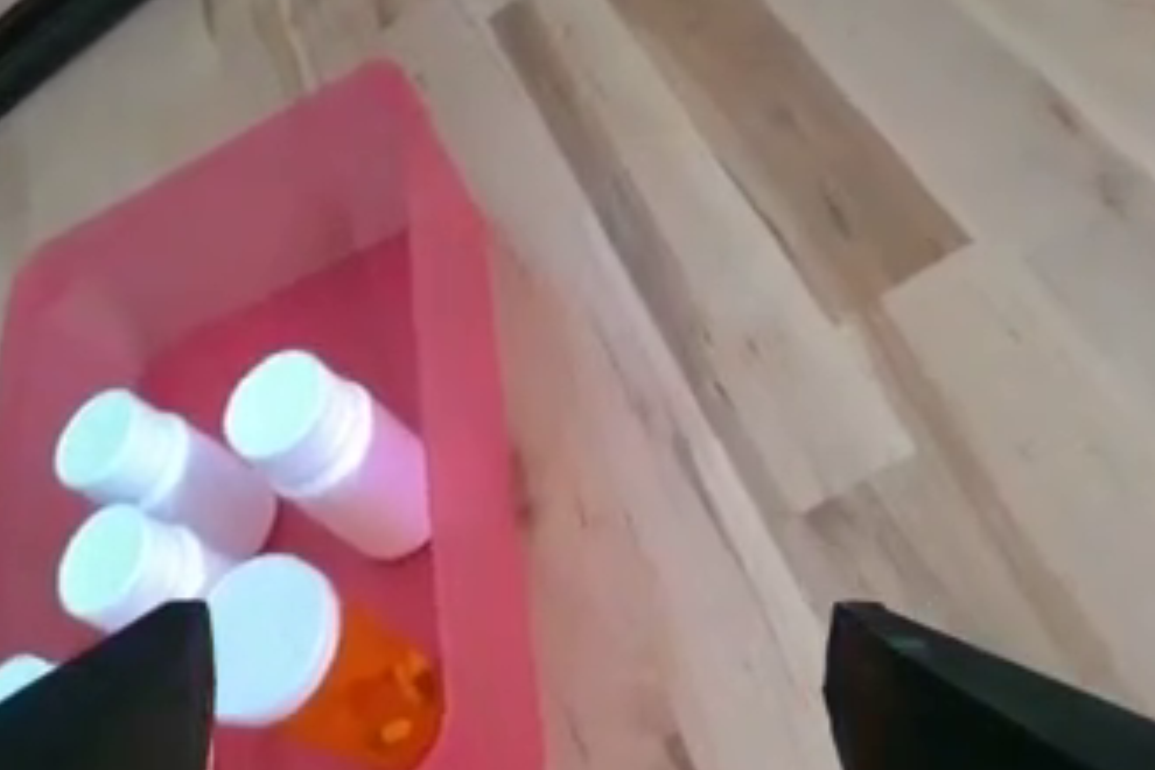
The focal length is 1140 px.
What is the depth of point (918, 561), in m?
0.284
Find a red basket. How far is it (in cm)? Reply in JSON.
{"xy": [306, 243], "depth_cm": 45.1}
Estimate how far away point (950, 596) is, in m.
0.276
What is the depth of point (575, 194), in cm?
40.8
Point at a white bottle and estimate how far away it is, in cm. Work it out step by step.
Location: (320, 435)
Edges: (295, 503), (383, 408)
Apparent size = sqrt((383 - 295)**2 + (503 - 408)**2) = 129 px
Real size ~ 3.8 cm
Depth = focal length * real size / apparent size = 1140 * 3.8 / 129 = 33.6 cm
